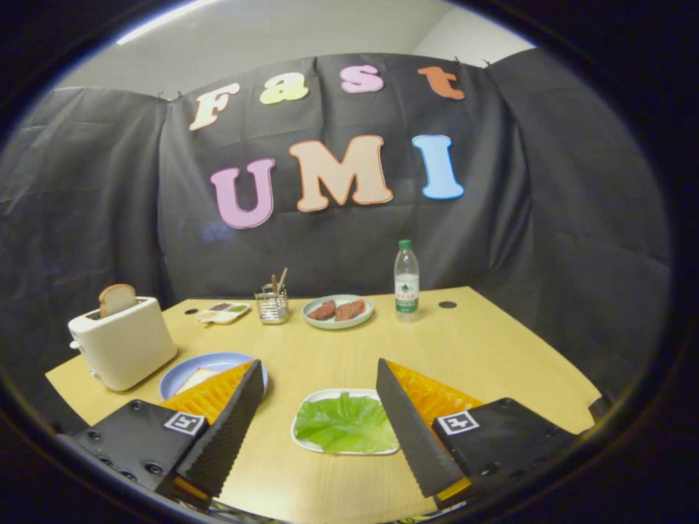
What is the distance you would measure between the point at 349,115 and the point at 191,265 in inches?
40.29

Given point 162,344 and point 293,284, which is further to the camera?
point 293,284

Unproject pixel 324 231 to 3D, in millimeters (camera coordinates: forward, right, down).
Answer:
(894, -94, -132)

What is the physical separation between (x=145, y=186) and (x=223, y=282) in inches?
26.91

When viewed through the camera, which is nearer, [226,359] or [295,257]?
[226,359]

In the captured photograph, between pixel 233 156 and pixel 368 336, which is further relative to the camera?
pixel 233 156

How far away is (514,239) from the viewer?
0.803 m

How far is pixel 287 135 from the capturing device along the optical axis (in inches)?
32.13

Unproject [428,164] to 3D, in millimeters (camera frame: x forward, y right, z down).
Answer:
(806, 305, -424)

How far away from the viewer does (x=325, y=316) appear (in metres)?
0.644

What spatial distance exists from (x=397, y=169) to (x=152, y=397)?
1044 millimetres

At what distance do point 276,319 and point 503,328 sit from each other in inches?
23.67

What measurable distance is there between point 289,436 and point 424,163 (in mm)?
977

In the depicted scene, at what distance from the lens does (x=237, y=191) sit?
2.878 ft

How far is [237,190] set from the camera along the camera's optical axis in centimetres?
87.7

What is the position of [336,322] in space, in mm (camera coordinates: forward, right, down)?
(576, -32, 171)

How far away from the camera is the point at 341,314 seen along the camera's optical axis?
0.648 metres

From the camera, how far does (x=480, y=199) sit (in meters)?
0.787

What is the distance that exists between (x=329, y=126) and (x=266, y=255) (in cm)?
65.2

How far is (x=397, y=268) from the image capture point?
0.589 meters

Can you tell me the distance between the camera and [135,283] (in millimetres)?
734
